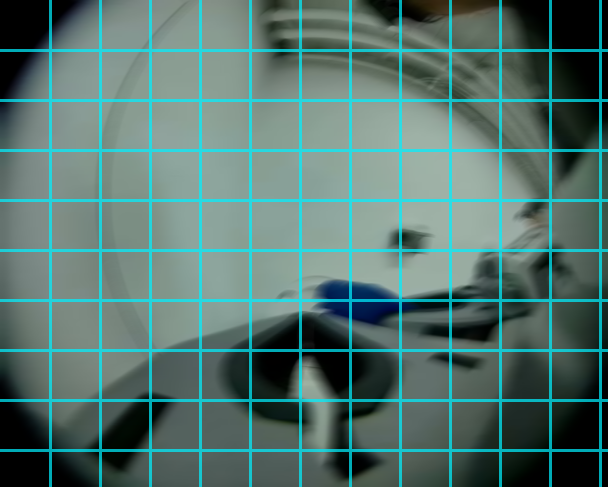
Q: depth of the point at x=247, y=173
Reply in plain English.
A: It's about 82.3 centimetres away.
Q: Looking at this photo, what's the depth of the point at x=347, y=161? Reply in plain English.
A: Close to 80.7 centimetres.
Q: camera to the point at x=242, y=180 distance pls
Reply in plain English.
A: That's 82.5 centimetres.
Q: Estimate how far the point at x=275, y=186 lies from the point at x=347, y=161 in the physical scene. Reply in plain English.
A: That's roughly 47.2 centimetres.
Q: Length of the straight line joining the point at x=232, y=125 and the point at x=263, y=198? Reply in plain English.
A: roughly 48.3 centimetres
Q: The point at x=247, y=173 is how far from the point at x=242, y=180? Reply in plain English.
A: I get 5.2 centimetres.
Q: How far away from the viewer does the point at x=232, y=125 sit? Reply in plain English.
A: I'd estimate 63.7 centimetres.
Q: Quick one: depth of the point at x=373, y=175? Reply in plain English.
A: It's 80.9 centimetres away.
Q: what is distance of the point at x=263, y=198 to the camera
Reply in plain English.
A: Maybe 83.3 centimetres.
